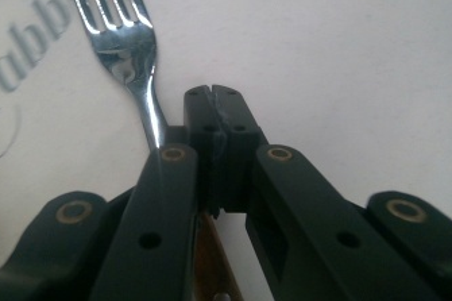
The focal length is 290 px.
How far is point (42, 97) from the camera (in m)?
0.106
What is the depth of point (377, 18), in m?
0.119
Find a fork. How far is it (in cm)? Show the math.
Pixel: (122, 34)
Opposite edges: (104, 66), (156, 46)
Apparent span = √((156 − 104)² + (66 − 46)²) = 56 px
Real span ≈ 2.1 cm
Depth = focal length × real span / apparent span = 290 × 2.1 / 56 = 10.9 cm
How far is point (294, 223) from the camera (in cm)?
5.8
